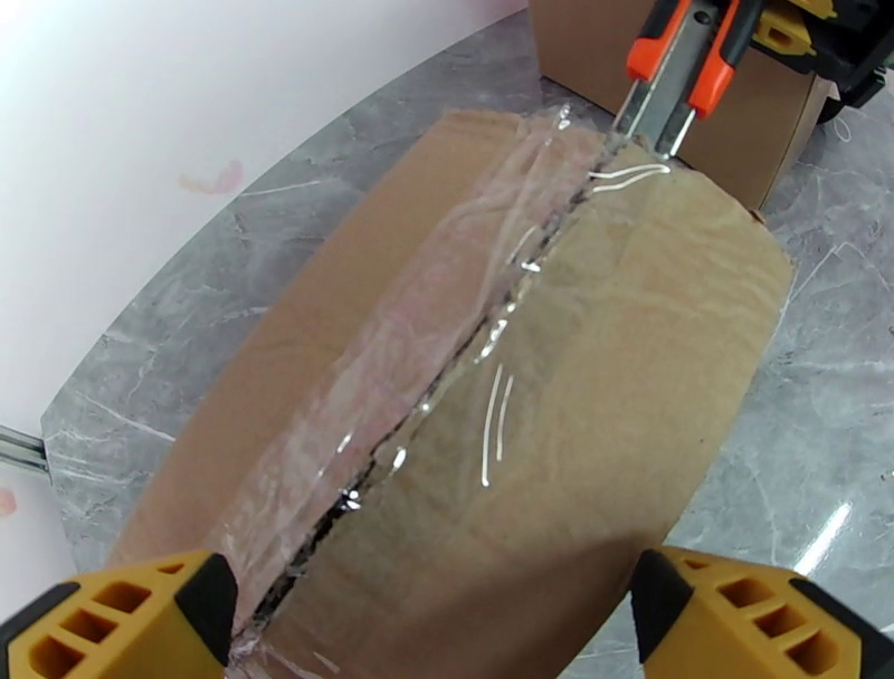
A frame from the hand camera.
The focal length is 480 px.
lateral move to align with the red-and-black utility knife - right: 76 mm
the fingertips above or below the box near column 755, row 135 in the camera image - below
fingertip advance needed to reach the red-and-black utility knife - 76 mm
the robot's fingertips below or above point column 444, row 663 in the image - above
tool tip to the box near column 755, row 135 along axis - 205 mm
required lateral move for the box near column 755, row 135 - right
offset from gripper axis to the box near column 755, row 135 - right: 208 mm and up: 105 mm
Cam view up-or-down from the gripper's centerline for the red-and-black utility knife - up
